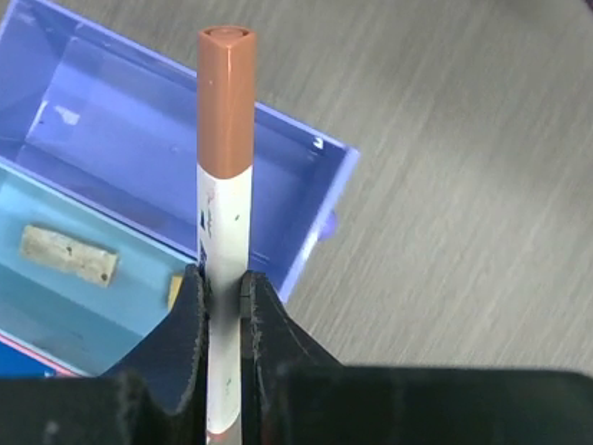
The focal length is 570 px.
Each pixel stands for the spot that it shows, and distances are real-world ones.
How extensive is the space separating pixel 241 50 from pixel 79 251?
0.750ft

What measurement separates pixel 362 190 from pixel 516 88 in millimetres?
100

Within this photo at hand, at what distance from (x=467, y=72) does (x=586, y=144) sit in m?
0.077

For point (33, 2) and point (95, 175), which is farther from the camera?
point (95, 175)

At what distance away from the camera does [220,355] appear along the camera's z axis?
0.457 feet

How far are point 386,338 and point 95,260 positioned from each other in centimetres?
17.2

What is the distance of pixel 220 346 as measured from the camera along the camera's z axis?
13.8 cm

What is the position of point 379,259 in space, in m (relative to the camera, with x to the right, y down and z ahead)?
(0.047, 0.021, 0.328)

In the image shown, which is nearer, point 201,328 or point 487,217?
point 201,328

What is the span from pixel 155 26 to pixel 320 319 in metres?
0.191

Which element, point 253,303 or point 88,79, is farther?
point 88,79

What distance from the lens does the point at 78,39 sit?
301 millimetres

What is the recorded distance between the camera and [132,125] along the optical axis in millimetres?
310

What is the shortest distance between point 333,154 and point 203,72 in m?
0.163

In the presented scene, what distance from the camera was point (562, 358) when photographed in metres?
0.340

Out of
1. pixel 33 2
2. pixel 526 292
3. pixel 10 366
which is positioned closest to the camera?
pixel 33 2

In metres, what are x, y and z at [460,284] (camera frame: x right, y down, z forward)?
(0.093, 0.035, 0.332)

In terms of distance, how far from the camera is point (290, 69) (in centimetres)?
31.2

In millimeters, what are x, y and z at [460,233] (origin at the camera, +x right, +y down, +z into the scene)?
(92, 6, 328)

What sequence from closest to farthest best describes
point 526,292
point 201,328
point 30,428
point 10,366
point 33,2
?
1. point 30,428
2. point 201,328
3. point 33,2
4. point 10,366
5. point 526,292

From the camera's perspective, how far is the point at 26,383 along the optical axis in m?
0.033

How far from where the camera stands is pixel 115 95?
30.7 centimetres

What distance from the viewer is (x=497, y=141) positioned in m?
0.322
